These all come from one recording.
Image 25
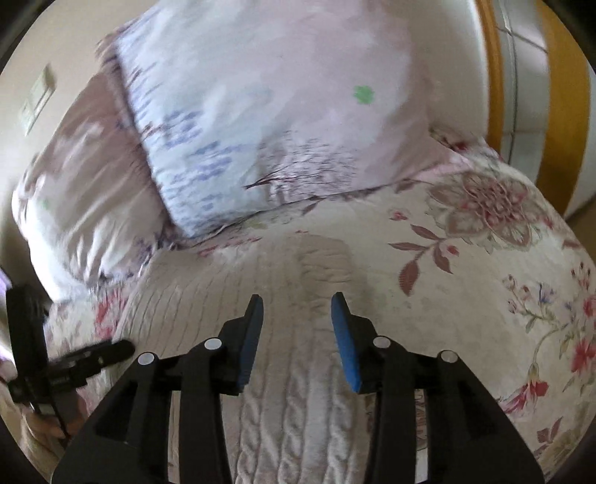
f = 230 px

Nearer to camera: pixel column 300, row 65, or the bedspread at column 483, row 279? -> The bedspread at column 483, row 279.
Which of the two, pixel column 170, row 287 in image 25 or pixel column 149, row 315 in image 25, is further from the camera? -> Pixel column 170, row 287 in image 25.
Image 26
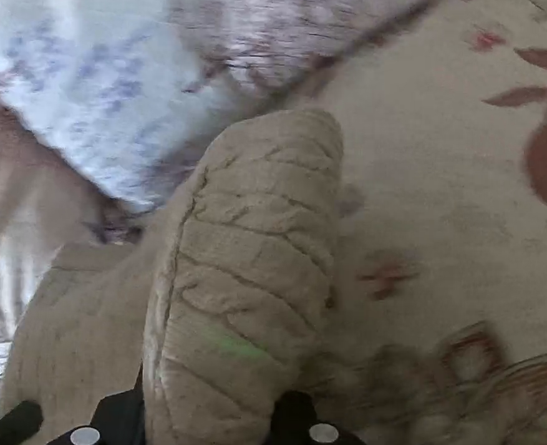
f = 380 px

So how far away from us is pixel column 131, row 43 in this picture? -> 21.0 centimetres.
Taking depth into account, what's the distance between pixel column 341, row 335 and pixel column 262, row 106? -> 17.5 centimetres.
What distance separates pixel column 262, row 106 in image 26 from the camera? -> 26.6 centimetres.
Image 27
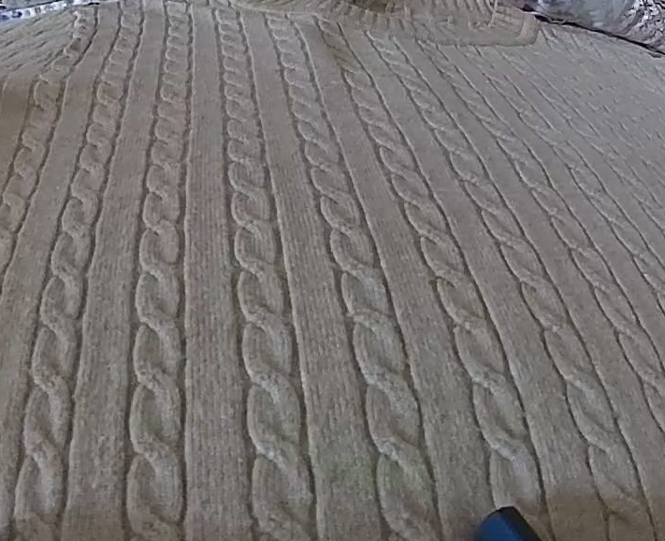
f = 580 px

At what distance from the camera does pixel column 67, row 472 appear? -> 10.6 centimetres.
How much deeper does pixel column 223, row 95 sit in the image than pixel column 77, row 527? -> 14.0 centimetres.
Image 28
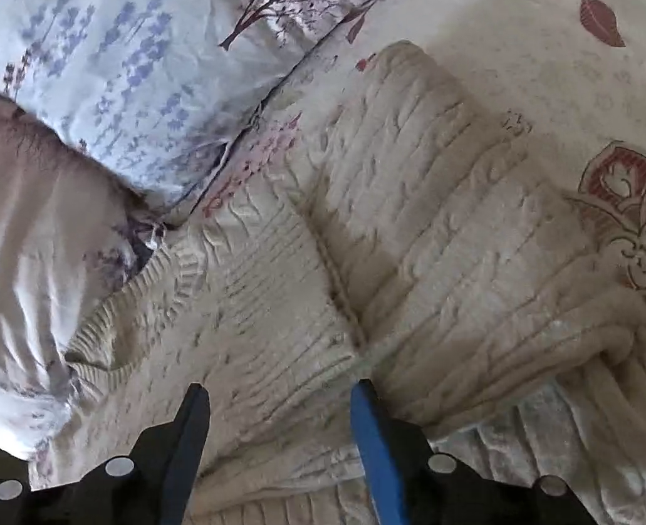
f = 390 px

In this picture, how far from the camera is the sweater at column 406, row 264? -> 12.0 centimetres.
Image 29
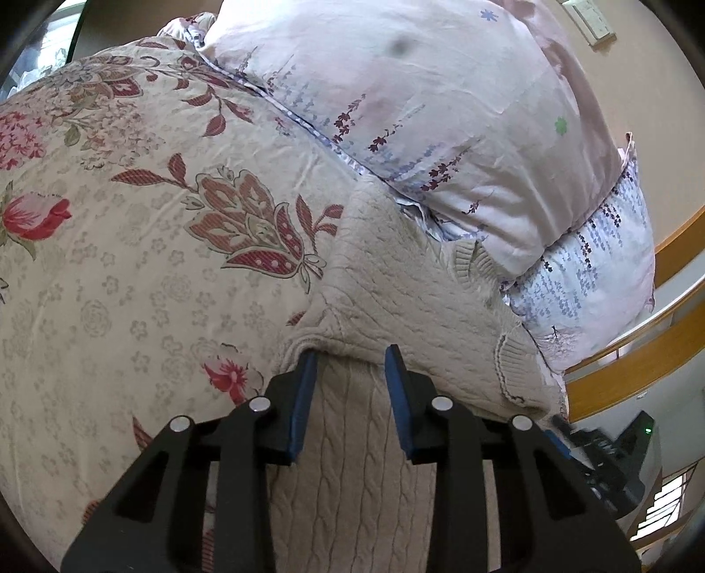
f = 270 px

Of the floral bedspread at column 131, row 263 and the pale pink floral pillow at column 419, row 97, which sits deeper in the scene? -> The pale pink floral pillow.
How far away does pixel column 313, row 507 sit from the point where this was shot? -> 8.7 centimetres.
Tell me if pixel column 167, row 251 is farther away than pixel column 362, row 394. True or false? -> False.
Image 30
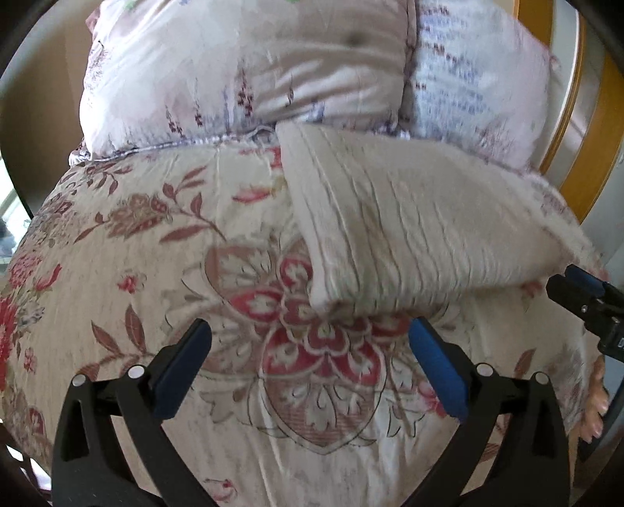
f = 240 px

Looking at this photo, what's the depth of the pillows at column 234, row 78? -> 21.5 centimetres.
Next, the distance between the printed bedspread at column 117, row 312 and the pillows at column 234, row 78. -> 26.8 centimetres.
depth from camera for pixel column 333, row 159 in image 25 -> 24.6 centimetres.
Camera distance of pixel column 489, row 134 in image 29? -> 19.5 centimetres.
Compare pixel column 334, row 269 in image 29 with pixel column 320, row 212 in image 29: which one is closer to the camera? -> Pixel column 334, row 269 in image 29.
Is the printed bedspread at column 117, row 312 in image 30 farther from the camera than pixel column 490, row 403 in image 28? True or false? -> True.
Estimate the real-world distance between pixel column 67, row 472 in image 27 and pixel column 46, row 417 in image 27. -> 1.6 centimetres.
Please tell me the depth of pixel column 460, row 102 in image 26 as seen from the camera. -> 16.3 centimetres.
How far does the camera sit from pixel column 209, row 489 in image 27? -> 10.8 centimetres.
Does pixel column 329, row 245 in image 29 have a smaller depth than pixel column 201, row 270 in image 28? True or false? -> True.
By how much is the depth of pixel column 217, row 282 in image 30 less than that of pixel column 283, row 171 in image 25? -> 10.9 centimetres.
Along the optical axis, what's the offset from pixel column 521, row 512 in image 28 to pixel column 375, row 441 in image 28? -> 2.6 centimetres.
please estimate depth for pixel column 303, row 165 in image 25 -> 25.3 centimetres.
